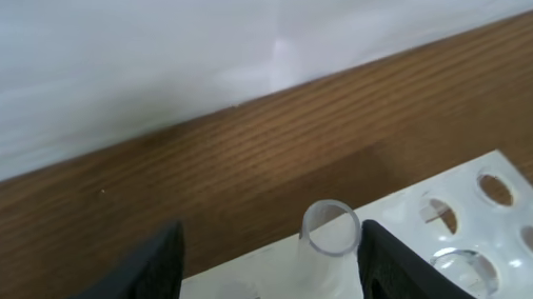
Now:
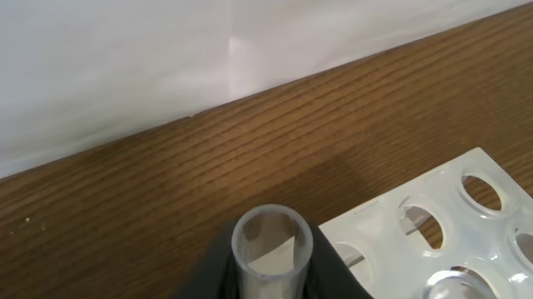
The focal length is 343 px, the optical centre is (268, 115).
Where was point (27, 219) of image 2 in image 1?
[103, 191]
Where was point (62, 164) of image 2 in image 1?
[128, 145]
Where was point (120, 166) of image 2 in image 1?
[177, 149]
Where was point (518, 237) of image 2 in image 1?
[523, 228]
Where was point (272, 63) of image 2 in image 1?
[311, 60]
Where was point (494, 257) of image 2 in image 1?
[500, 244]
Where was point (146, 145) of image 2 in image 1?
[198, 131]
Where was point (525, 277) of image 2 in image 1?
[523, 262]
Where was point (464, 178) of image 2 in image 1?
[481, 176]
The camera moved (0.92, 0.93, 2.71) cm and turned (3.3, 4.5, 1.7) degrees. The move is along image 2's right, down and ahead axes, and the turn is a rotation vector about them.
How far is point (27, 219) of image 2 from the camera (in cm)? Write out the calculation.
Same point in image 1: (103, 191)
Lens distortion: small
Without the rotation = (103, 191) rotated by (-3.3, -4.5, -1.7) degrees = (68, 221)
Disparity in x = 68 - 27 = 41 px
Pixels from centre = 68 - 268 = -200 px
Depth = (focal length * move right - pixels from centre * move ahead) / disparity = (343 * 0.92 - (-200) * 2.71) / 41 = (315.56 - (-542)) / 41 = 857.56 / 41 = 20.9 cm
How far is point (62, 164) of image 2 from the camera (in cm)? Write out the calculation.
Same point in image 1: (128, 145)
Lens distortion: small
Without the rotation = (128, 145) rotated by (-3.3, -4.5, -1.7) degrees = (96, 171)
Disparity in x = 96 - 62 = 34 px
Pixels from centre = 96 - 268 = -172 px
Depth = (focal length * move right - pixels from centre * move ahead) / disparity = (343 * 0.92 - (-172) * 2.71) / 34 = (315.56 - (-466.12)) / 34 = 781.68 / 34 = 23.0 cm
